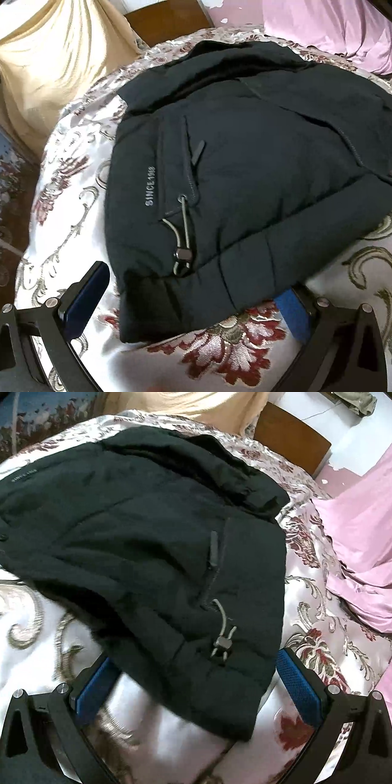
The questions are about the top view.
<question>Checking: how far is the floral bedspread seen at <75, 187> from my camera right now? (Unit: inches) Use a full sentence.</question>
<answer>The camera sees the floral bedspread seen at <75, 187> at a depth of 9.0 inches.</answer>
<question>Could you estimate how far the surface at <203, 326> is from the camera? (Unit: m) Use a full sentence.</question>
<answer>Relative to the camera, the surface at <203, 326> sits at a depth of 0.086 metres.</answer>
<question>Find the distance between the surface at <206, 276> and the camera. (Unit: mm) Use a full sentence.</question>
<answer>The surface at <206, 276> appears at a camera distance of 100 millimetres.</answer>
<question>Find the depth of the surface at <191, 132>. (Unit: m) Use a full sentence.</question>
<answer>The z-distance from the camera to the surface at <191, 132> is 0.194 metres.</answer>
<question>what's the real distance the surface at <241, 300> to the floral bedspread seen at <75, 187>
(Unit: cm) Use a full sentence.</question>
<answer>The segment joining the surface at <241, 300> and the floral bedspread seen at <75, 187> has a length of 25.2 centimetres.</answer>
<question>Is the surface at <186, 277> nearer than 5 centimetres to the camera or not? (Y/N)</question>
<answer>N.</answer>
